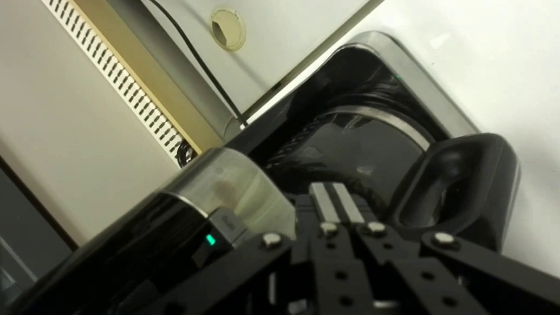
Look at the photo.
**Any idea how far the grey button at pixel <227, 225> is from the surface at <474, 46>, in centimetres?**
28.6 cm.

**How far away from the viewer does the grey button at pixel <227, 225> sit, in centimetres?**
18.9 cm.

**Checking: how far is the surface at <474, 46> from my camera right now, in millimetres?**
357 mm.

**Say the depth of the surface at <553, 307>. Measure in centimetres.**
9.9 cm.

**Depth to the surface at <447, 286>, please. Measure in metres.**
0.096 m.

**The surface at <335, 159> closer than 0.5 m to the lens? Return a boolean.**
True

